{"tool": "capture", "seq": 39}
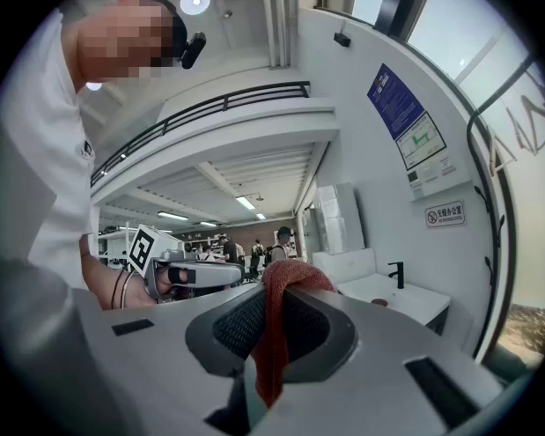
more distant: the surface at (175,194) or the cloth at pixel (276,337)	the surface at (175,194)
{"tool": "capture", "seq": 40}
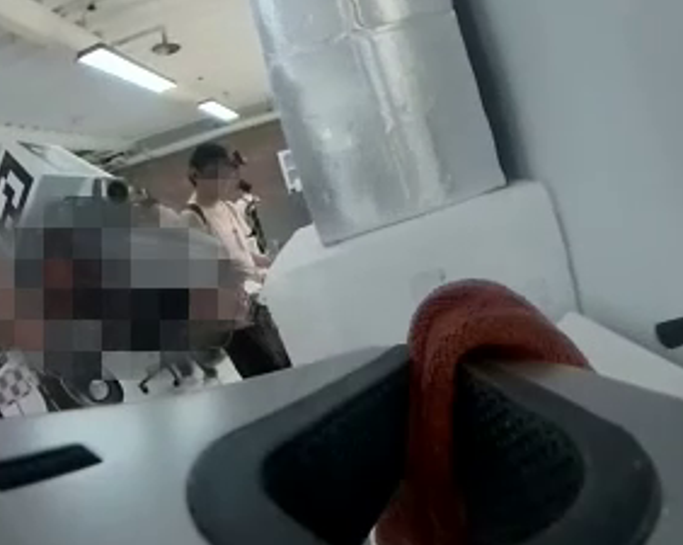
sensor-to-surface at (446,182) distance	0.61 m
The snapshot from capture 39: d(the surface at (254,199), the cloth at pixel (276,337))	3.51 m
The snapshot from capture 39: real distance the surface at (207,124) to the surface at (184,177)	1.47 m
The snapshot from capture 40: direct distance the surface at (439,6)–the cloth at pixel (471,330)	0.65 m
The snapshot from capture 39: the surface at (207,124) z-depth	1.37 m
